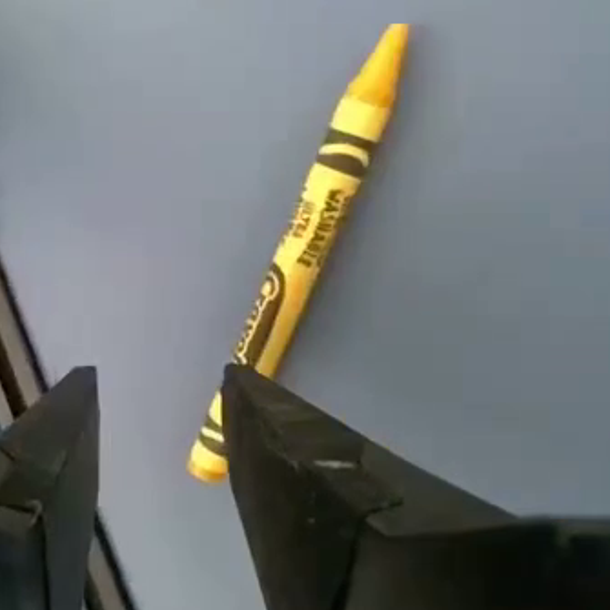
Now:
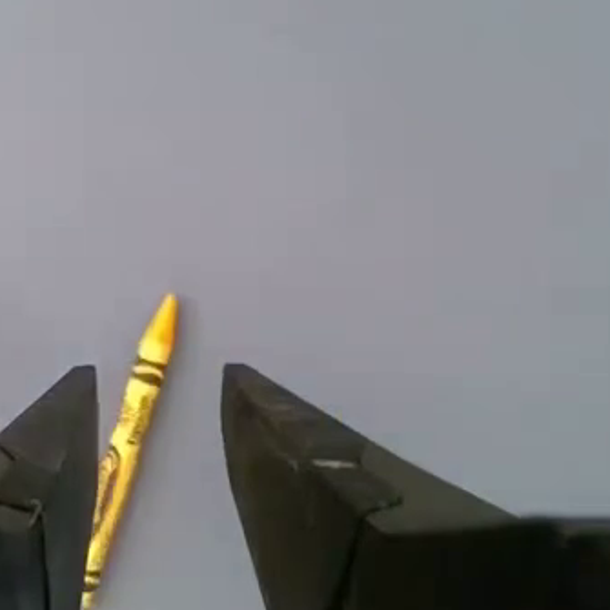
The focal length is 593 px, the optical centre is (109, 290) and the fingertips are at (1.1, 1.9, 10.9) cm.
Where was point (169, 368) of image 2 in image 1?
[382, 143]
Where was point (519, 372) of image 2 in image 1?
out of view
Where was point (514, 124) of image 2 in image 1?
out of view
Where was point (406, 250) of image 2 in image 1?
out of view
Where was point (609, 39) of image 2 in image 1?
out of view
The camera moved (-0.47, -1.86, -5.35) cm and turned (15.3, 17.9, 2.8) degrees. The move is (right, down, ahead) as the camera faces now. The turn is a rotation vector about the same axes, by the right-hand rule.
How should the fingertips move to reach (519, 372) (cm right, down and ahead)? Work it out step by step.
Same point in image 1: out of view, so can't triangulate
Estimated depth ≈ 14.7 cm
Right of the camera = (x − centre x) × depth ÷ focal length = (519 − 109) × 14.7 ÷ 593 = 10.2 cm
Down from the camera = (y − centre y) × depth ÷ focal length = (372 − 290) × 14.7 ÷ 593 = 2.0 cm
Offset = (right, down, depth) − fingertips = (10.2, 2.0, 14.7) − (1.1, 1.9, 10.9) = (9.1, 0.1, 3.8) cm
Between the fingers? no
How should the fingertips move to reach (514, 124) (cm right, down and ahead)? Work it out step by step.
Same point in image 1: out of view, so can't triangulate
Estimated depth ≈ 15.0 cm
Right of the camera ≈ 10.4 cm
Down from the camera ≈ -4.2 cm
Offset = (right, down, depth) − fingertips = (10.4, -4.2, 15.0) − (1.1, 1.9, 10.9) = (9.3, -6.1, 4.1) cm
Between the fingers? no
